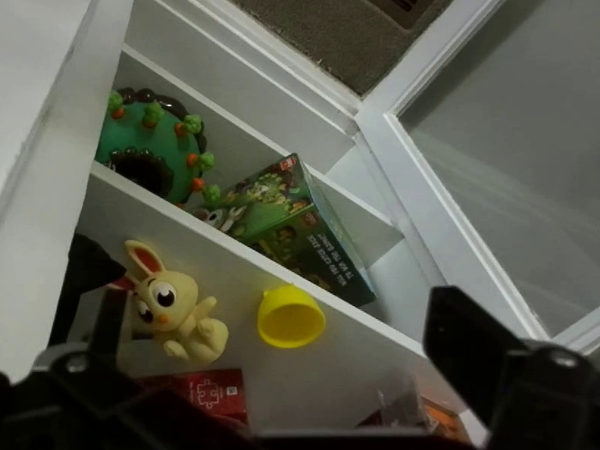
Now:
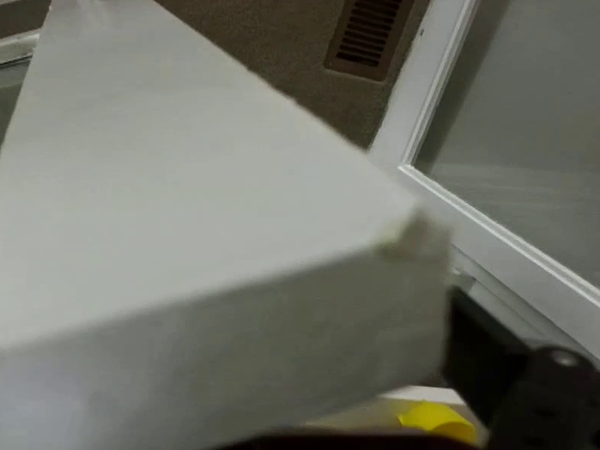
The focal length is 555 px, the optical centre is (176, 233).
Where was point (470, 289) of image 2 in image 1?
[392, 242]
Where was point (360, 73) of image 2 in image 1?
[389, 13]
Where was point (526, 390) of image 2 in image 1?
on the gripper
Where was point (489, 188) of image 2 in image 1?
[454, 162]
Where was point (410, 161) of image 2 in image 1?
[396, 113]
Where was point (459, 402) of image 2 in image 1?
[322, 299]
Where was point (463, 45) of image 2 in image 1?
[495, 17]
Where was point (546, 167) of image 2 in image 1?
[512, 155]
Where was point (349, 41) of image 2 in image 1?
out of view
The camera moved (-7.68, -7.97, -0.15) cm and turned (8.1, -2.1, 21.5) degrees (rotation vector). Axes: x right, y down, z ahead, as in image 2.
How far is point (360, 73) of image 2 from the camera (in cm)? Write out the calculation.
Match in image 1: (389, 13)
Lens distortion: small
With the camera's turn undone = (389, 13) rotated by (-8.1, 2.1, -21.5) degrees = (322, 33)
Shift in y = 33 - 73 = -40 px
Pixels from centre = 33 - 233 = -200 px
Depth = (focal length * move down - pixels from centre * move ahead) / shift = (555 * (-7.97) - (-200) * (-0.15)) / (-40) = (-4423.35 - 30) / (-40) = -4453.35 / (-40) = 111.3 cm
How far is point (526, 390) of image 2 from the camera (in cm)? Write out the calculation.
Match in image 1: it moves with the camera, so can't triangulate
Depth by eye: about 9.9 cm
